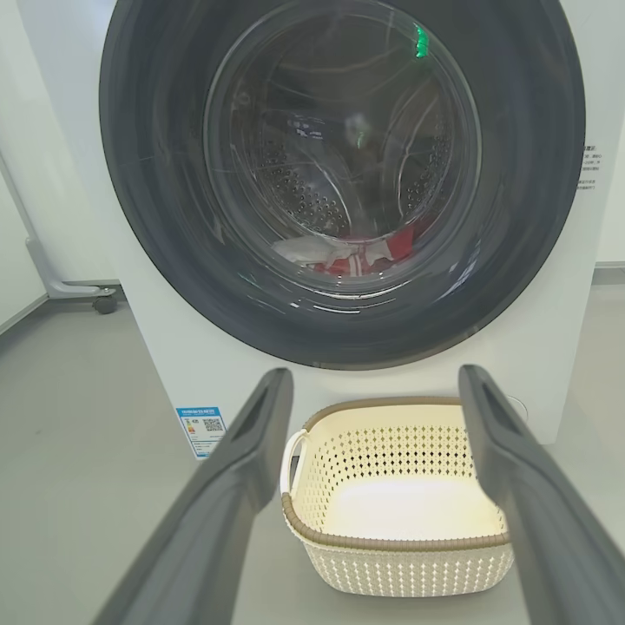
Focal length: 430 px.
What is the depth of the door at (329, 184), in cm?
43.0
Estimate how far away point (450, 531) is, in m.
0.567
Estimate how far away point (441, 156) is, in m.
0.466
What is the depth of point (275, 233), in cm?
52.2
